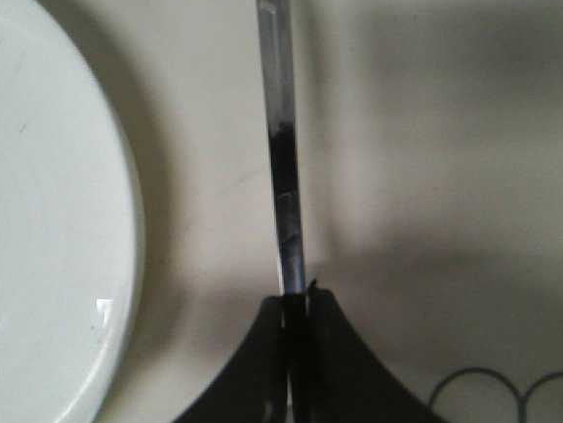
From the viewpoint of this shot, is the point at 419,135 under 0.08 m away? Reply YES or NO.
NO
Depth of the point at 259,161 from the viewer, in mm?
About 144 mm.
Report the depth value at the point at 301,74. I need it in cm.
I'd estimate 14.1 cm.
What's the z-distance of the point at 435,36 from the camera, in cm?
I'd say 13.2 cm.
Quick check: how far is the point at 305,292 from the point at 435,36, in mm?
Straight line: 80 mm.
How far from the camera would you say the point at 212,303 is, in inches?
That's 5.8 in.
